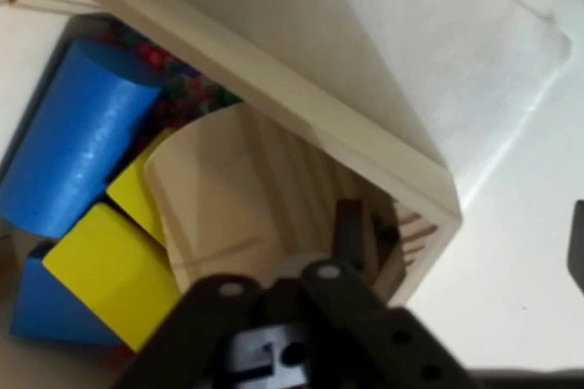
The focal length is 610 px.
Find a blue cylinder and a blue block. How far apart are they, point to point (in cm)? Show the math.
Blue cylinder: at (103, 90), depth: about 18.4 cm
Blue block: at (51, 314), depth: about 20.7 cm
Offset across the image: about 7.7 cm
Depth offset = 20.7 - 18.4 = 2.3 cm
Distance = sqrt(offset across the image^2 + depth offset^2) = sqrt(7.7^2 + 2.3^2) = 8.0 cm
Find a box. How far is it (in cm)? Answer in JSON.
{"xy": [25, 386], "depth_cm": 19.5}
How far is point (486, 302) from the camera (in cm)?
22.0
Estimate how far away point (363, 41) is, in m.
0.206
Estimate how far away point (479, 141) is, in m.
0.209
